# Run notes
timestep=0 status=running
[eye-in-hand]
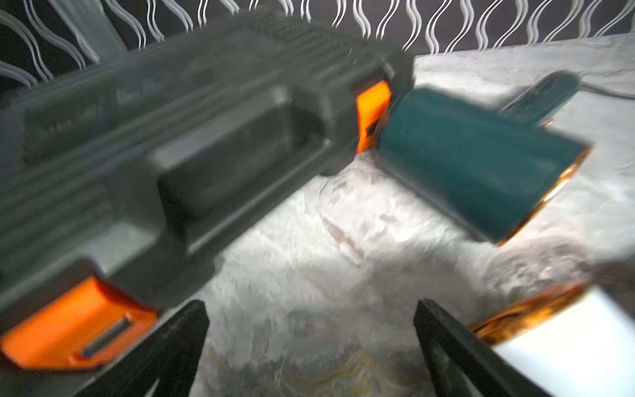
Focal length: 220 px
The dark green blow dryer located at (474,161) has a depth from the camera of 13 cm.
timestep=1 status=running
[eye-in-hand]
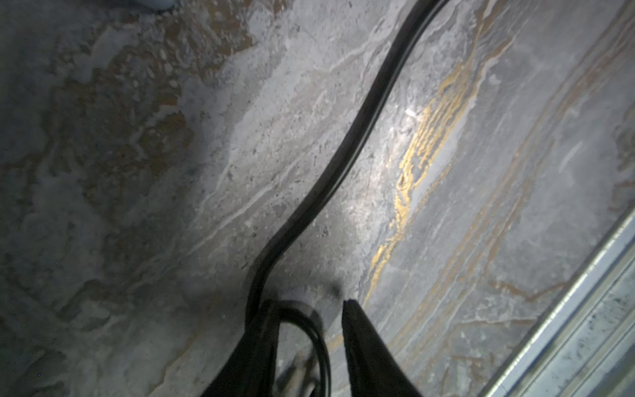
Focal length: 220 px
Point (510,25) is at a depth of 8 cm.
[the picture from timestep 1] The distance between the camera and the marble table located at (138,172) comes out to 8 cm.
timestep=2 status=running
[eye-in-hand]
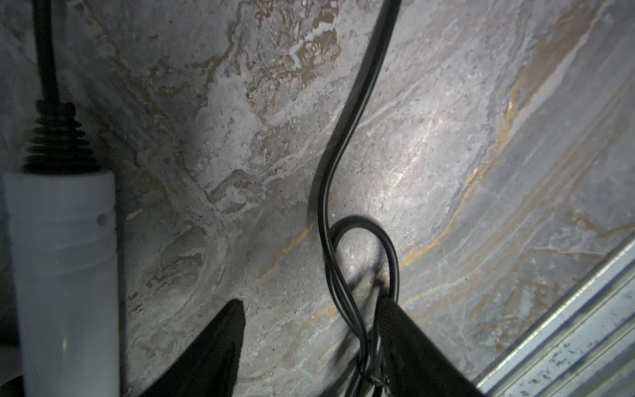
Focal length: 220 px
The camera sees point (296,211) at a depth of 12 cm.
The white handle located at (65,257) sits 10 cm from the camera.
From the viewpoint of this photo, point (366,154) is 11 cm away.
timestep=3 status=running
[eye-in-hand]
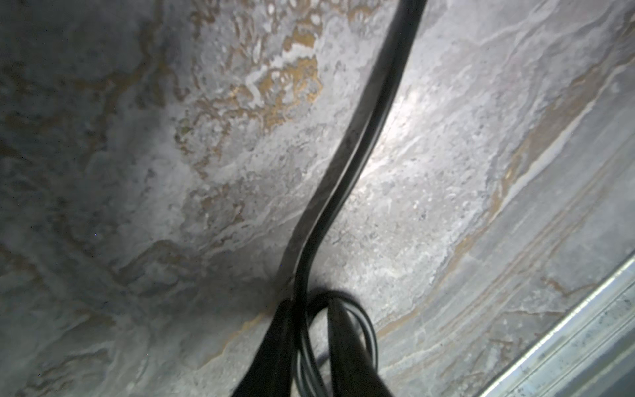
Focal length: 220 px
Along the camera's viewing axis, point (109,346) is 9 cm out.
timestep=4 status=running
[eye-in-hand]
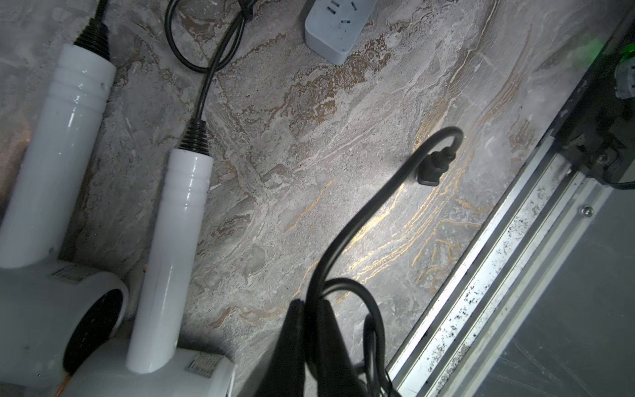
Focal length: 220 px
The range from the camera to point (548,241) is 23 cm.
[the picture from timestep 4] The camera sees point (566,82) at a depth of 22 cm.
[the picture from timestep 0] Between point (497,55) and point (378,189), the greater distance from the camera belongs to point (497,55).
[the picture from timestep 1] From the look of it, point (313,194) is 9 cm from the camera.
